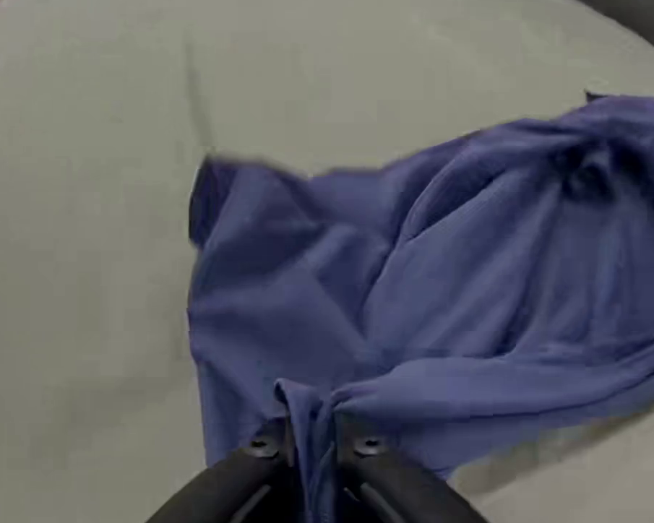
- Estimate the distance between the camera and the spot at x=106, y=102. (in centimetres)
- approx. 33 cm
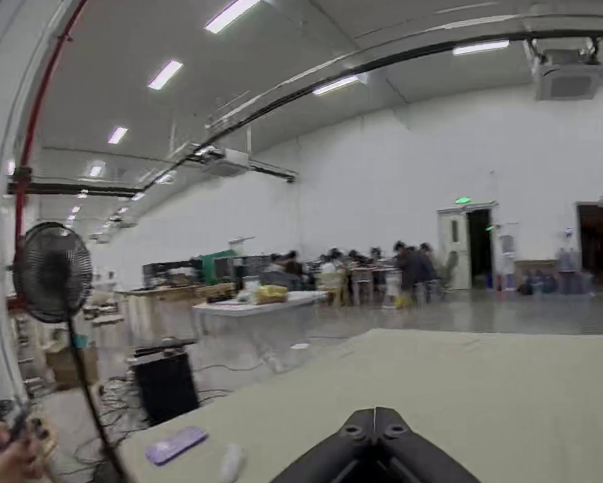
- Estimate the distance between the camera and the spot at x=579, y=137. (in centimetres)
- approx. 444 cm
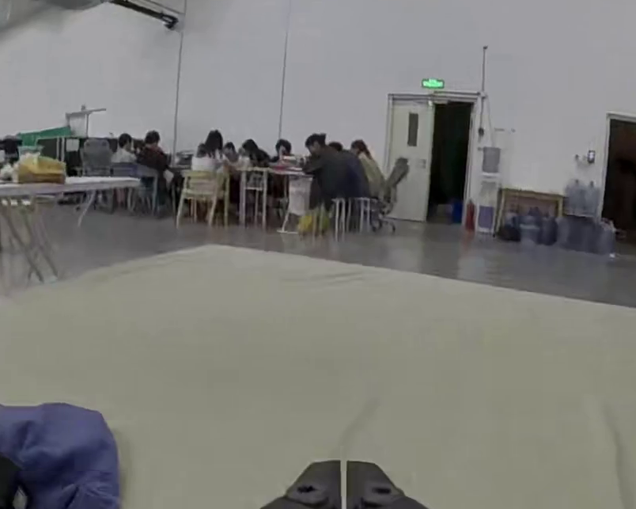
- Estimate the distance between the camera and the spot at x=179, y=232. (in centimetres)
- approx. 503 cm
